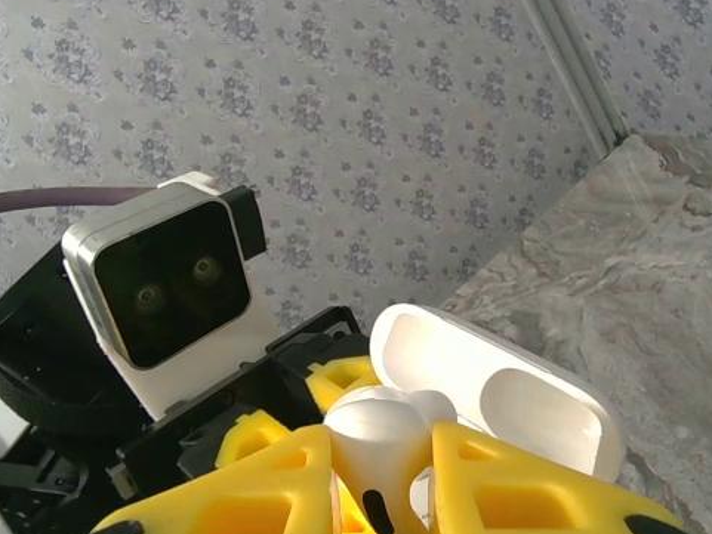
**Question:** So how much further back is the spot at pixel 30,332 than the spot at pixel 224,457, then, in centimeters? Reply in plain English.
**Answer:** The offset in depth of the spot at pixel 30,332 relative to the spot at pixel 224,457 is 6.8 centimeters.

**Question:** So how much further back is the spot at pixel 284,411 than the spot at pixel 281,477, then, in centimeters? Reply in plain English.
**Answer:** The offset in depth of the spot at pixel 284,411 relative to the spot at pixel 281,477 is 11.5 centimeters.

**Question:** So how much further back is the spot at pixel 14,460 than the spot at pixel 276,515, then, in centimeters? Reply in plain English.
**Answer:** The offset in depth of the spot at pixel 14,460 relative to the spot at pixel 276,515 is 20.0 centimeters.

